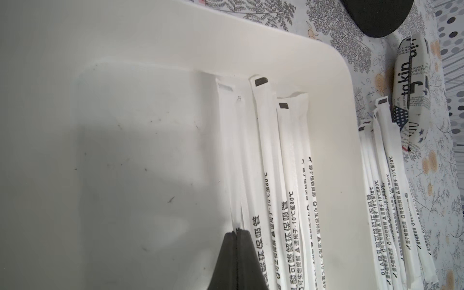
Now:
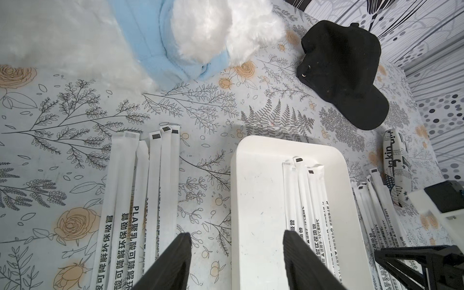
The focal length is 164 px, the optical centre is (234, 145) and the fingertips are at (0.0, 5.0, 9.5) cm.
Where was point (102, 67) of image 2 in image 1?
out of view
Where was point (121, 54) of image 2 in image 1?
out of view
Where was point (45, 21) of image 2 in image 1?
out of view
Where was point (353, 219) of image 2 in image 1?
[353, 178]
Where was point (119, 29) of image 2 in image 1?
out of view
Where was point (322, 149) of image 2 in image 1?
[309, 48]
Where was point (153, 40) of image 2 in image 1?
out of view
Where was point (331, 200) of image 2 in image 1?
[317, 151]
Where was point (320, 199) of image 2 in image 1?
[298, 155]
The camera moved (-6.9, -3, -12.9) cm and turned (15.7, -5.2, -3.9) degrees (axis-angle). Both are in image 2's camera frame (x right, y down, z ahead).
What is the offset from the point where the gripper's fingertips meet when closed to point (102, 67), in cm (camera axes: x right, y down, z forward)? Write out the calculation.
Same point in image 1: out of view, so can't triangulate
Depth ≈ 13.1 cm
Right of the camera ≈ -10.6 cm
Down from the camera ≈ -5.9 cm
From the fingertips = (right, down, depth) - fingertips = (-10.6, -5.9, 13.1) - (0.0, 5.0, 9.5) = (-10.6, -10.9, 3.6) cm
Would closing now pinch that exact spot? no
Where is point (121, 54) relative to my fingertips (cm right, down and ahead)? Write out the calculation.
Same point in image 1: out of view, so can't triangulate
Depth ≈ 13.5 cm
Right of the camera ≈ -9.4 cm
Down from the camera ≈ -7.1 cm
From the fingertips = (right, down, depth) - fingertips = (-9.4, -7.1, 13.5) - (0.0, 5.0, 9.5) = (-9.4, -12.1, 4.0) cm
Would closing now pinch that exact spot? no
